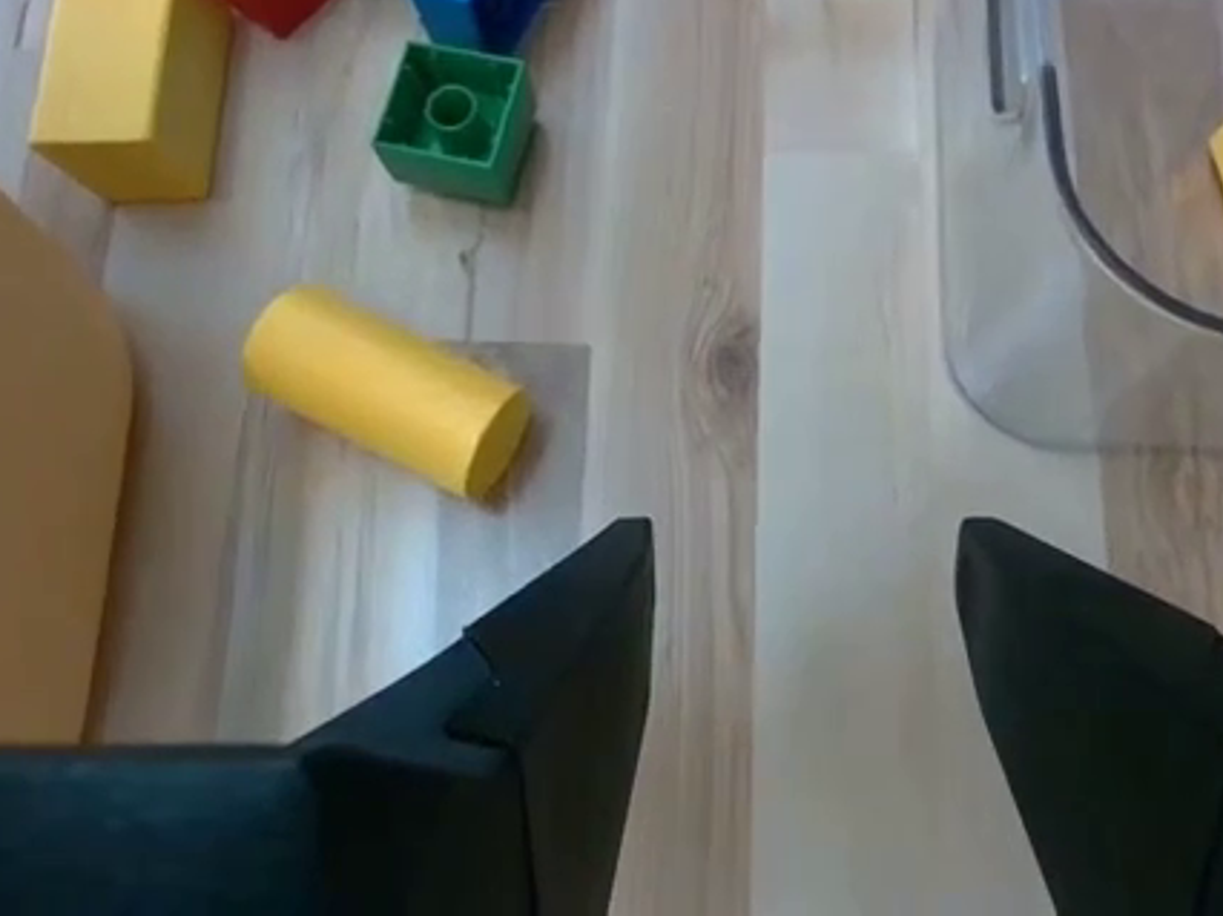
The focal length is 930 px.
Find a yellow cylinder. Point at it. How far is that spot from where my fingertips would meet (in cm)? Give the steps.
Where the fingertips would meet: pixel (803, 569), depth ~ 11.0 cm
Yellow cylinder: pixel (386, 391), depth ~ 21.4 cm
Forward = object depth - fingertip depth = 21.4 - 11.0 = 10.4 cm
Right of the fingertips ~ -8.6 cm
Down from the fingertips ~ -2.2 cm
Distance = sqrt(forward**2 + right**2 + down**2) = sqrt(10.4**2 + (-8.6)**2 + (-2.2)**2) = 13.7 cm
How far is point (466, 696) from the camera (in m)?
0.065
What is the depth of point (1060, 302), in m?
0.250
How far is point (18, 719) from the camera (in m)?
0.179
